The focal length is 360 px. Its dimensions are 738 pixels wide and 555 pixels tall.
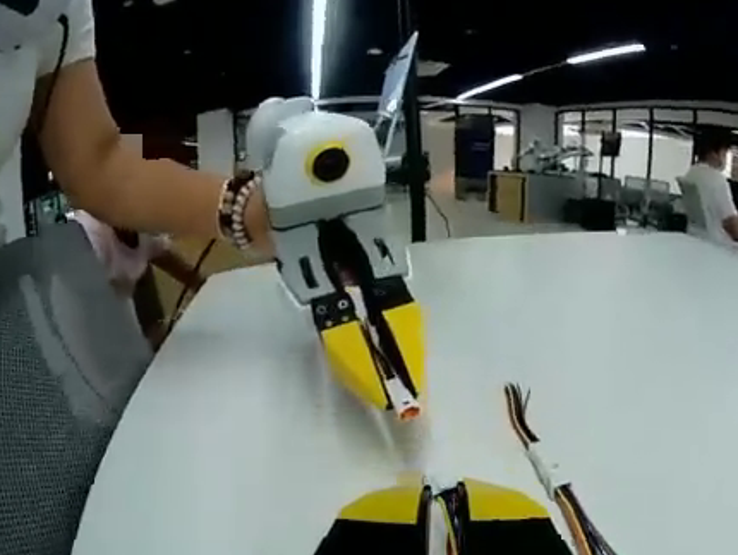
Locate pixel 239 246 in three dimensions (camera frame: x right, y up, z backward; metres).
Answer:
(-0.110, 0.028, -0.295)

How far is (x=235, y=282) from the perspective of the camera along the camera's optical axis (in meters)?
0.53

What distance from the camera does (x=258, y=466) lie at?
184 mm

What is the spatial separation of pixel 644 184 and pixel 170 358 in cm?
595.8

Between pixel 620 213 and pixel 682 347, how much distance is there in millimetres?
5371

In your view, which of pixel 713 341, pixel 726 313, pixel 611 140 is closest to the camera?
pixel 713 341

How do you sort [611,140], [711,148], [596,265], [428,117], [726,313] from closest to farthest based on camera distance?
[726,313] → [596,265] → [711,148] → [611,140] → [428,117]

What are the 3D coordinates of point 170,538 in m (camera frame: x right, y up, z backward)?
(-0.112, -0.126, -0.132)

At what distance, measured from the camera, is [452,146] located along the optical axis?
5.78 meters

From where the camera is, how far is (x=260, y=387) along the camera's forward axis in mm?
263

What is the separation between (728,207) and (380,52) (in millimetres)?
4806

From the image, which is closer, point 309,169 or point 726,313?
point 309,169

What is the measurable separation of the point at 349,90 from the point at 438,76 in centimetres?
159.0

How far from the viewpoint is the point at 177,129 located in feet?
18.42

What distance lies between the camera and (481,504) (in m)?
0.08

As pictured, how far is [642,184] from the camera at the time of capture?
13.952ft

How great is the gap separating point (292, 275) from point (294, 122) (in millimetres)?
95

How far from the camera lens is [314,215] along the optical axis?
230mm

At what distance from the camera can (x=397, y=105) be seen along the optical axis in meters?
0.58

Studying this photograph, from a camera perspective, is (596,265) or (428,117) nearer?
(596,265)

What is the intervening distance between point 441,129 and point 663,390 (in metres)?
6.20

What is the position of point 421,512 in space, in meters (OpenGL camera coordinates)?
(0.012, -0.064, -0.084)

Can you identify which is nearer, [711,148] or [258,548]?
[258,548]
